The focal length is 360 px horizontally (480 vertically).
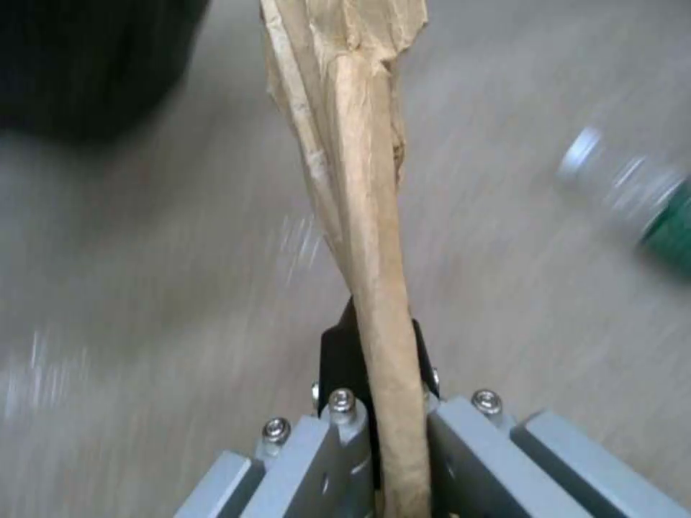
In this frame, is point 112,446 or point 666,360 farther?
point 666,360

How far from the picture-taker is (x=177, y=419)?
0.769 feet

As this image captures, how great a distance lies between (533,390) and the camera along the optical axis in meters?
0.259

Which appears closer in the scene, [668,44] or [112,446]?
[112,446]

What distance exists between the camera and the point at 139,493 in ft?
0.701

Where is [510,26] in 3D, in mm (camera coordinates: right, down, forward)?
(242, -251, 516)

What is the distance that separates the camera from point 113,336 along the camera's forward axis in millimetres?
259

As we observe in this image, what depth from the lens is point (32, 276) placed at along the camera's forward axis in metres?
0.278

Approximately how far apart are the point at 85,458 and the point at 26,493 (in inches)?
1.22

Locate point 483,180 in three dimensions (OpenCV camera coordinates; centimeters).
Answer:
(14.0, -5.6, 36.0)

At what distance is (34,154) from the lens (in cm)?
34.1

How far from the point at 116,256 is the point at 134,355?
0.076 metres

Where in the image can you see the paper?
[360, 216]

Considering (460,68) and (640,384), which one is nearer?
(640,384)

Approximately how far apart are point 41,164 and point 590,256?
521 millimetres

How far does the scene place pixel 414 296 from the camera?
0.955 feet

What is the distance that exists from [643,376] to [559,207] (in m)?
0.133

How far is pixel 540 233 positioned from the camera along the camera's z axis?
0.332 metres
